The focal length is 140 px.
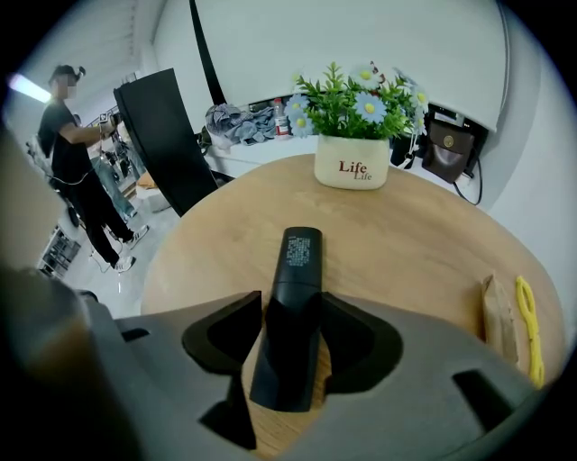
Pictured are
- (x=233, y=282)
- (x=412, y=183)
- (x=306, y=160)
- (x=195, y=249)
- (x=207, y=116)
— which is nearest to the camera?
(x=233, y=282)

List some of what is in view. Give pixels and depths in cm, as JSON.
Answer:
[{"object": "worktop", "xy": [414, 242], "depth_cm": 12.6}]

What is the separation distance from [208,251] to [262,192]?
12.8 cm

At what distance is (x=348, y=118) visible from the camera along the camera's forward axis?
0.12 metres

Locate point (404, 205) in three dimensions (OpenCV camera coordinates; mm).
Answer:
(171, -31, 166)

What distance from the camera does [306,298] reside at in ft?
0.32

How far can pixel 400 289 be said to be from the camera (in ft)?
0.32

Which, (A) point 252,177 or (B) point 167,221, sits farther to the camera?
(B) point 167,221

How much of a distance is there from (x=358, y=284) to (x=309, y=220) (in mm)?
93

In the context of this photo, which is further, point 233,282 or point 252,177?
point 252,177

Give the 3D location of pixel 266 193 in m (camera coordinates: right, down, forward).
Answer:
(-0.038, -0.056, 0.224)

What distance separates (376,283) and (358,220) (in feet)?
0.26

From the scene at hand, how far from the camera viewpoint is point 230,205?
21.3 cm

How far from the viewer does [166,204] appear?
111.0cm

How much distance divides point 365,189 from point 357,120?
10.5 centimetres

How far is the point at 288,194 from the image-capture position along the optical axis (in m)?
0.21

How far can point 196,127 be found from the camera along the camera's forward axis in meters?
1.10

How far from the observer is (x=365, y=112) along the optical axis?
10.0cm
